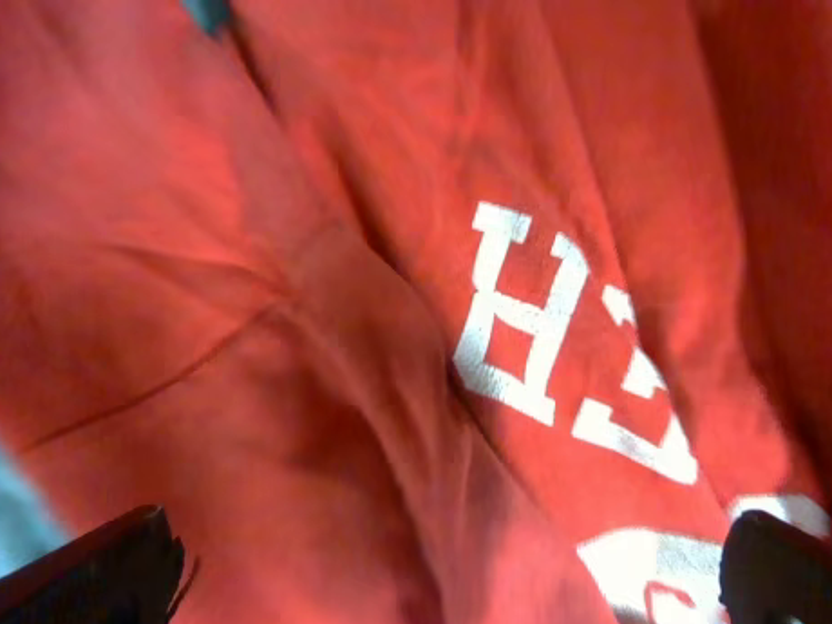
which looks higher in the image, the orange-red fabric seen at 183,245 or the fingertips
the orange-red fabric seen at 183,245
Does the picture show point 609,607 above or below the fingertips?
below
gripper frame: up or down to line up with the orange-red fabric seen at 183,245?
up
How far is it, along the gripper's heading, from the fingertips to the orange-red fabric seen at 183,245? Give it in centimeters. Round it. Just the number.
9
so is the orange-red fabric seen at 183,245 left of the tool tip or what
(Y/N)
Y
